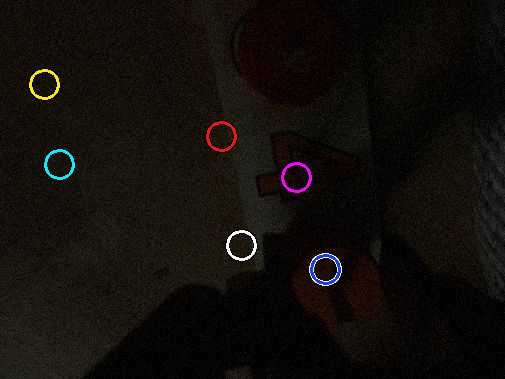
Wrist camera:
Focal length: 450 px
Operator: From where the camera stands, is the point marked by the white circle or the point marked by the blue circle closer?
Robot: The point marked by the blue circle.
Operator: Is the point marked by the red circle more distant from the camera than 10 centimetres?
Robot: Yes.
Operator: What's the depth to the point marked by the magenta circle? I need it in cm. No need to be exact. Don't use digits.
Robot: Seventeen centimetres.
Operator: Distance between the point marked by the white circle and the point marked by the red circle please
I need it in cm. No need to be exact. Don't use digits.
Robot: Five centimetres.
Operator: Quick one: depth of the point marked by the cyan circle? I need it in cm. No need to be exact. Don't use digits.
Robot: Eighteen centimetres.
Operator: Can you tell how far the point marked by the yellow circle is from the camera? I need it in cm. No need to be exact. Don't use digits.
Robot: Seventeen centimetres.
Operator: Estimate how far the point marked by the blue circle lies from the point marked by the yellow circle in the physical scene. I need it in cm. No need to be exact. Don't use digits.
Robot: Twelve centimetres.
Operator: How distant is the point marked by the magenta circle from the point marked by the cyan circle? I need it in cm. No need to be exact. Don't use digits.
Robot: Nine centimetres.
